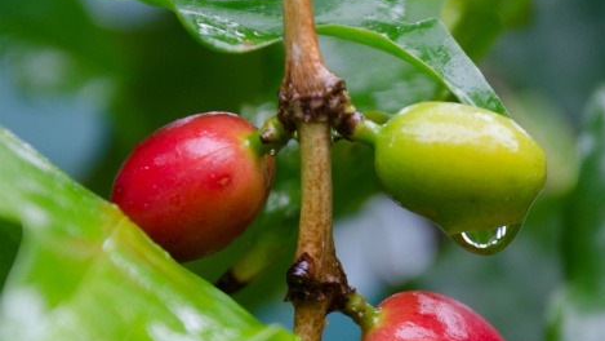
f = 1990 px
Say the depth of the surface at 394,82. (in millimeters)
209 millimeters.
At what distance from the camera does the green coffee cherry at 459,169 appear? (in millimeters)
165 millimeters.
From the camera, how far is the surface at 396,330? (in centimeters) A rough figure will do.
17 centimeters.
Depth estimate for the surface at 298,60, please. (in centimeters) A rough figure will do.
17 centimeters.
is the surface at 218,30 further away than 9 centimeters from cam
Yes.
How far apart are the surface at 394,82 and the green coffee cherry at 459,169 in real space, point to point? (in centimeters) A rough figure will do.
5 centimeters.
